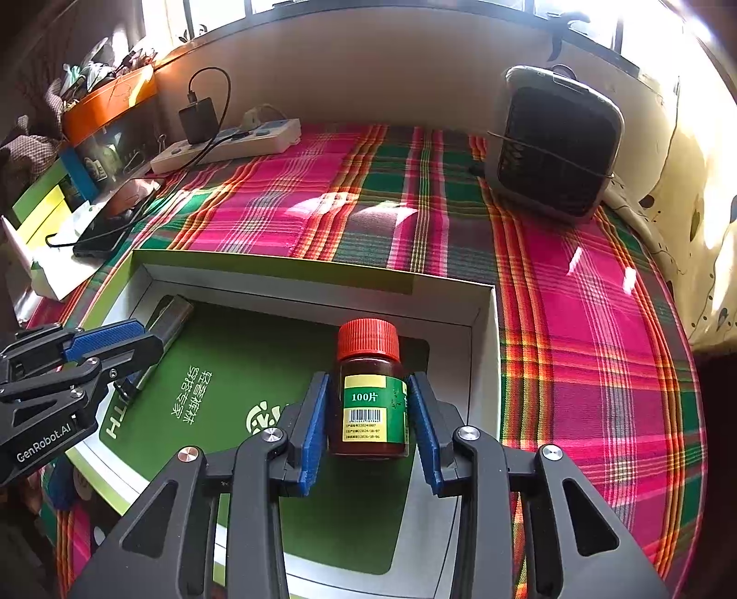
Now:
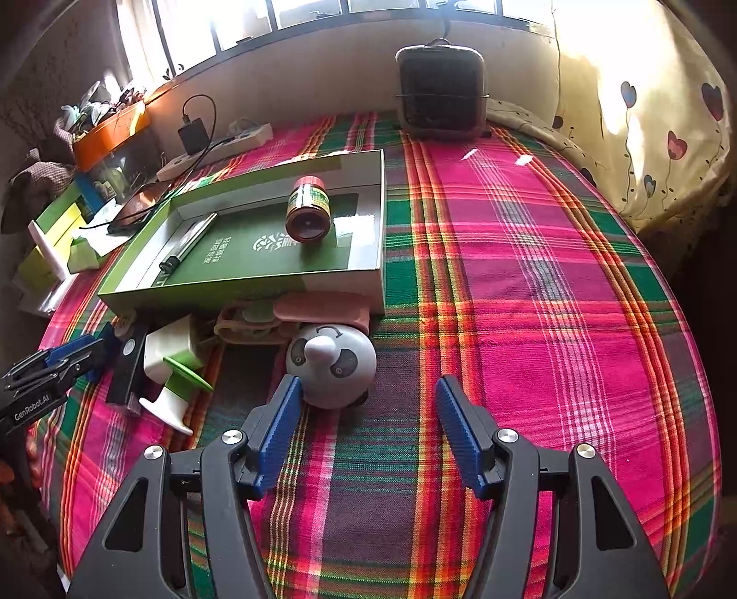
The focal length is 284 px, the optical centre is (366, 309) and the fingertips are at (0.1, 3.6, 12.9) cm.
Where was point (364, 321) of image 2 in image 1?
out of view
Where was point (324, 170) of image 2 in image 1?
[382, 289]
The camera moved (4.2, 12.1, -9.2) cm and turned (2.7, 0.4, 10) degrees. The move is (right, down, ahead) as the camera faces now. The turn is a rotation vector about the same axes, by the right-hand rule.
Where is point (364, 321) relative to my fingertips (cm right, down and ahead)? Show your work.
In image 1: out of view, so can't triangulate
Depth by eye ≈ 13.6 cm
Right of the camera = (x − centre x) × depth / focal length = (364 − 366) × 13.6 / 284 = -0.1 cm
Down from the camera = (y − centre y) × depth / focal length = (321 − 309) × 13.6 / 284 = 0.6 cm
Offset = (right, down, depth) − fingertips = (-0.1, 0.6, 13.6) − (0.1, 3.6, 12.9) = (-0.2, -3.0, 0.7) cm
If I closed now, would that point be between the fingertips? no
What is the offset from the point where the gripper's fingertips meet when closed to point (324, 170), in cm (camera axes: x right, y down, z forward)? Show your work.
In image 1: (382, 289)
Lens distortion: too large to triangulate
Depth by eye ≈ 23.3 cm
Right of the camera ≈ -3.8 cm
Down from the camera ≈ -12.6 cm
Offset = (right, down, depth) − fingertips = (-3.8, -12.6, 23.3) − (0.1, 3.6, 12.9) = (-3.9, -16.2, 10.4) cm
If I closed now, would that point be between the fingertips? no
